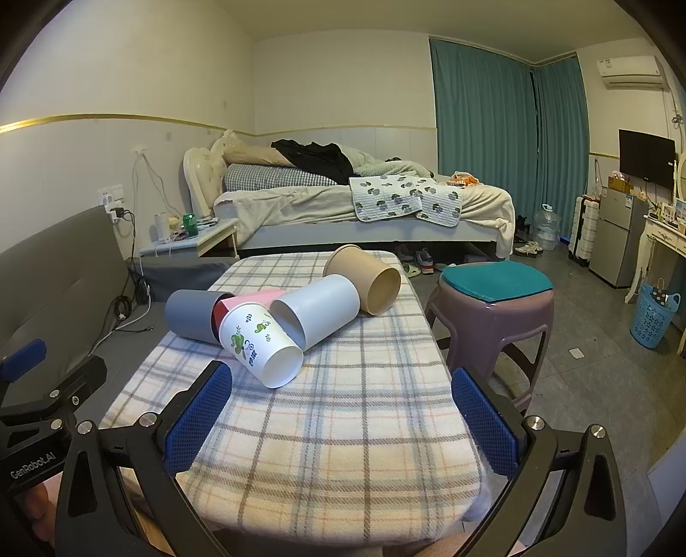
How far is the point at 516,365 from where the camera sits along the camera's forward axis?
0.879 meters

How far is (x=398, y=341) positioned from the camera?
1.054 feet

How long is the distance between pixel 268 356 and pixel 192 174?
1.595 m

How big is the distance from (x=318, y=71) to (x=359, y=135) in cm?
94.4

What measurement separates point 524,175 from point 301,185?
3.014 metres

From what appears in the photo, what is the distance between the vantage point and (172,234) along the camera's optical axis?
1.148m

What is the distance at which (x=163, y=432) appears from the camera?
5.6 cm

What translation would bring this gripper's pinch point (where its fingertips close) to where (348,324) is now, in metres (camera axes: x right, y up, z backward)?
(0.007, -0.014, -0.234)

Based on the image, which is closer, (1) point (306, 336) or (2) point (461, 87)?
(1) point (306, 336)

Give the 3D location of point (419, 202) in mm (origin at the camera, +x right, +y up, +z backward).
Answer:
(436, 486, -1412)

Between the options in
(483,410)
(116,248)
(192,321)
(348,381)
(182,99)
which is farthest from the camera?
(182,99)

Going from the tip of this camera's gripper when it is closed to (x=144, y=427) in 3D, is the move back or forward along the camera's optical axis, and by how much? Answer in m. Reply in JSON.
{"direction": "back", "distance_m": 0.074}

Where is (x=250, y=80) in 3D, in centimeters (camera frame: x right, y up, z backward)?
(-105.2, 237.7, -219.4)

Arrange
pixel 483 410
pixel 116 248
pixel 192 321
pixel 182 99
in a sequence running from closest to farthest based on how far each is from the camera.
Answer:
pixel 483 410
pixel 192 321
pixel 116 248
pixel 182 99

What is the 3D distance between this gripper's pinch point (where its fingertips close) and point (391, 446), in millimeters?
120

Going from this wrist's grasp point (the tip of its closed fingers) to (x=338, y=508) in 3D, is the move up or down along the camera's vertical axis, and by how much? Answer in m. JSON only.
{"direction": "down", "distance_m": 0.122}

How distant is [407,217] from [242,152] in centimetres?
128.4

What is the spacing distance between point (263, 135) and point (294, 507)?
3.201m

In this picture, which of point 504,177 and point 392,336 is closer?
point 392,336

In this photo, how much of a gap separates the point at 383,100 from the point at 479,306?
288.1 centimetres

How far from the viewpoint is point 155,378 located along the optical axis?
0.846 feet

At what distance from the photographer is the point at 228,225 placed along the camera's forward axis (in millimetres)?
1315

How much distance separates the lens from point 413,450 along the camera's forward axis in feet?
0.600

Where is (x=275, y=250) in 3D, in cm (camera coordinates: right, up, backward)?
(-42.7, 23.5, -162.7)

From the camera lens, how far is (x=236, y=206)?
148.7 centimetres

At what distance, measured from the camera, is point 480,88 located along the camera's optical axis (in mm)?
2226
